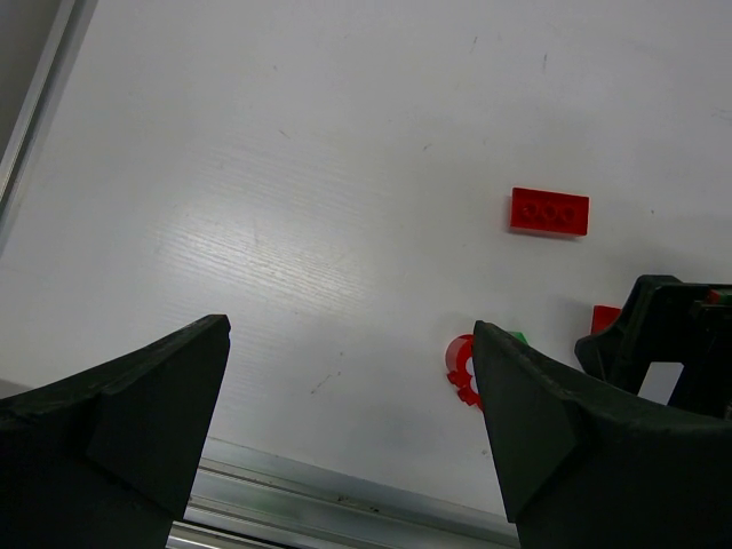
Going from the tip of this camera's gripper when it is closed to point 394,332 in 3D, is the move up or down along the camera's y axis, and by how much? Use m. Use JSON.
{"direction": "down", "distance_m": 0.026}

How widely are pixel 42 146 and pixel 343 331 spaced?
10.82 inches

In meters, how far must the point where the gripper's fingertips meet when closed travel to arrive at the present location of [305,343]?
0.209

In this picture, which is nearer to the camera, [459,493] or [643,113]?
[459,493]

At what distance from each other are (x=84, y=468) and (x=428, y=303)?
0.304 metres

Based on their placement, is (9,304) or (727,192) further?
(727,192)

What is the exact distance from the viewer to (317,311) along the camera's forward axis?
354 mm

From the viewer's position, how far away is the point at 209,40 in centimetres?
36.3

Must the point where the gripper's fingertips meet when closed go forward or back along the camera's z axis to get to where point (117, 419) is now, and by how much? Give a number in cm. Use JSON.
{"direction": "back", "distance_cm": 6.5}

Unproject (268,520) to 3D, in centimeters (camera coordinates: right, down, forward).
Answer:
(-7.5, 18.6, 34.1)

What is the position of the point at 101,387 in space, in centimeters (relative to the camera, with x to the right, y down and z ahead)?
(-5.1, 2.1, 8.6)

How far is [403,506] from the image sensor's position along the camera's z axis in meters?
0.350

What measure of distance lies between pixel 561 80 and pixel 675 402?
0.906ft

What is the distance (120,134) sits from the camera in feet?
1.151

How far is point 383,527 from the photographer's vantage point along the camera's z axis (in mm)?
348

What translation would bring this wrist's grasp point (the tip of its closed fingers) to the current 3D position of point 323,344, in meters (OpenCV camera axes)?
(-0.028, 0.035, 0.203)

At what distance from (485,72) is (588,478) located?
0.380 metres

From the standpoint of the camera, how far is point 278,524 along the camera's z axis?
1.122 ft

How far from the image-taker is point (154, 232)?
0.348 m

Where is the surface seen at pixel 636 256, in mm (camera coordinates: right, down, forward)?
(231, -19, 381)

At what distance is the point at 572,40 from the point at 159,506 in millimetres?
452

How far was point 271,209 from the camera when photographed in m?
0.357

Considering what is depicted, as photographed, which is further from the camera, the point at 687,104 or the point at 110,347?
the point at 687,104

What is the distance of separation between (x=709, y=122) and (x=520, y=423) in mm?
436

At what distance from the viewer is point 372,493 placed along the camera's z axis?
0.349m
